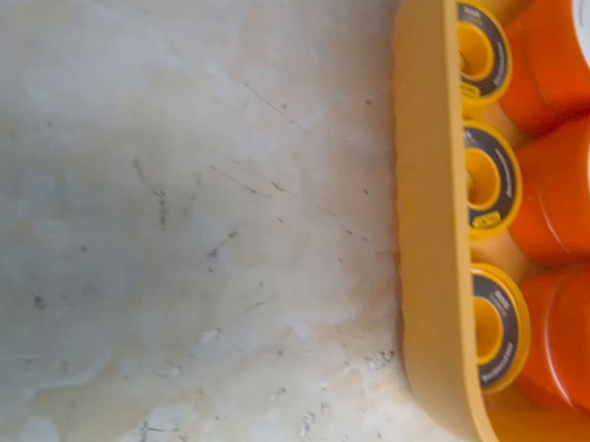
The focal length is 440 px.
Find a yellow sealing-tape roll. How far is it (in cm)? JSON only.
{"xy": [480, 32], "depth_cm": 22.7}
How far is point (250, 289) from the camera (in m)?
0.192
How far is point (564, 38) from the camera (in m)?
0.207
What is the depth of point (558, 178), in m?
0.208
